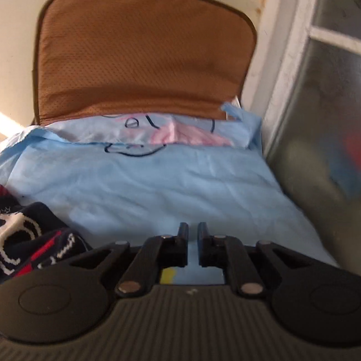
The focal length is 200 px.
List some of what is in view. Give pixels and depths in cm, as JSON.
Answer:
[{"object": "perforated brown cushion", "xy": [140, 61], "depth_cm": 24.6}]

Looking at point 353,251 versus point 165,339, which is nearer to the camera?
point 165,339

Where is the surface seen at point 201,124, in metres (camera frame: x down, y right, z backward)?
(-0.086, 0.031, -0.307)

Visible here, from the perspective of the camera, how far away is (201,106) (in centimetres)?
31.8

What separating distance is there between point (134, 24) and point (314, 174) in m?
0.35

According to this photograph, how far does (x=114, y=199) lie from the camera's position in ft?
0.59

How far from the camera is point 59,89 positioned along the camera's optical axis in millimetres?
233

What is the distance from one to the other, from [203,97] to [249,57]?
0.367 ft

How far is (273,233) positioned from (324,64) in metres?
0.29

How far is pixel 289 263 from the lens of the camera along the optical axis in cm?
6.8

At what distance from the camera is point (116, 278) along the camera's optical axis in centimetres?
7.0

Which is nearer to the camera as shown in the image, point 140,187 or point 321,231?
point 140,187

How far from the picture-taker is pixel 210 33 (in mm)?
247

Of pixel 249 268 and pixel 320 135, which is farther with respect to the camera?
pixel 320 135

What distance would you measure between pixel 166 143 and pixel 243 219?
5.16 inches

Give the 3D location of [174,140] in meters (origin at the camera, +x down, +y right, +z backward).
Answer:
(-0.051, -0.008, -0.258)

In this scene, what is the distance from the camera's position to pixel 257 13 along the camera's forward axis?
24.2 cm

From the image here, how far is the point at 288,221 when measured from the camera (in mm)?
182
